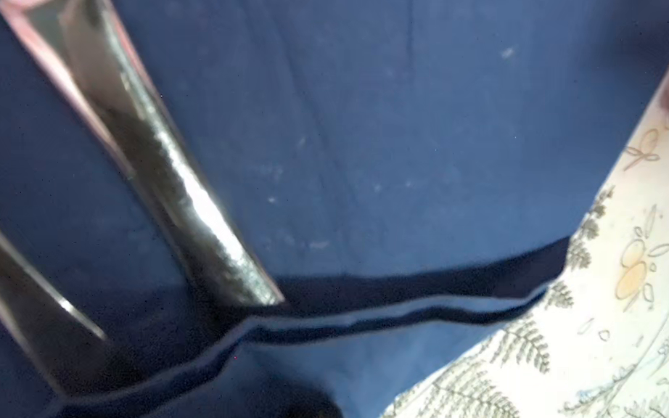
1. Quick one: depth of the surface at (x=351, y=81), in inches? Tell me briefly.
The surface at (x=351, y=81) is at a depth of 3in.
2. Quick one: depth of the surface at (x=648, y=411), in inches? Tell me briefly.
The surface at (x=648, y=411) is at a depth of 8in.
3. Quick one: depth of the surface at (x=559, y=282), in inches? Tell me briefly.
The surface at (x=559, y=282) is at a depth of 5in.
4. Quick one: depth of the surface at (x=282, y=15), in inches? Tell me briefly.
The surface at (x=282, y=15) is at a depth of 3in.
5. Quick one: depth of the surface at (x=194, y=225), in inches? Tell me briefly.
The surface at (x=194, y=225) is at a depth of 3in.
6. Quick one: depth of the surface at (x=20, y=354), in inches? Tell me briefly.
The surface at (x=20, y=354) is at a depth of 3in.
